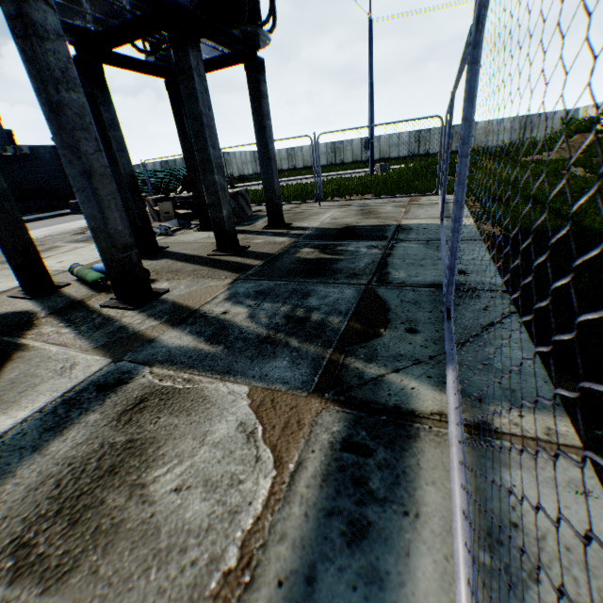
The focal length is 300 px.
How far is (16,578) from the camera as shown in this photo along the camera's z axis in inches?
49.9

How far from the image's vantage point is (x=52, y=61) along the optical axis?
9.52 feet

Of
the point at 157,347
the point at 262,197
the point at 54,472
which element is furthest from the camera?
the point at 262,197

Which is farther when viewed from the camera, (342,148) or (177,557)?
(342,148)

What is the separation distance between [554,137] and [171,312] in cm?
1638

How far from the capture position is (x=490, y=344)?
2.37 metres

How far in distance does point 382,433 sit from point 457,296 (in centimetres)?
203

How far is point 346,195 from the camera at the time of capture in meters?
11.8

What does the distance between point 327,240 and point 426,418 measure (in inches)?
178

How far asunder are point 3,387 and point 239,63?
708 cm

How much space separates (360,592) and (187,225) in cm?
912

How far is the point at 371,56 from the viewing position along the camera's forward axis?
53.5ft

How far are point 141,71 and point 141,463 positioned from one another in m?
7.59

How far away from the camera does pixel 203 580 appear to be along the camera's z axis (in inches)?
46.9

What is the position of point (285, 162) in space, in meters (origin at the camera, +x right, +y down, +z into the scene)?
(-2.47, -20.86, 45.25)

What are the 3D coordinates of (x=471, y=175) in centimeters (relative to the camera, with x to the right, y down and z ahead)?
(630, -466, 1116)

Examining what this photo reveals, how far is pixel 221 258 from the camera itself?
18.1 feet

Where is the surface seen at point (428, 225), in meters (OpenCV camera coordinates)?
(2.58, -1.54, 6.13)

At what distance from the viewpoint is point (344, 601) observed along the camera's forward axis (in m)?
1.09

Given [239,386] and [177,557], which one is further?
[239,386]

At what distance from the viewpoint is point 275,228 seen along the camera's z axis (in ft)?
24.2

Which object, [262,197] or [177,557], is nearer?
[177,557]

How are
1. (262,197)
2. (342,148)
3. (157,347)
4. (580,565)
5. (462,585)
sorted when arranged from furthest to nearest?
1. (342,148)
2. (262,197)
3. (157,347)
4. (580,565)
5. (462,585)
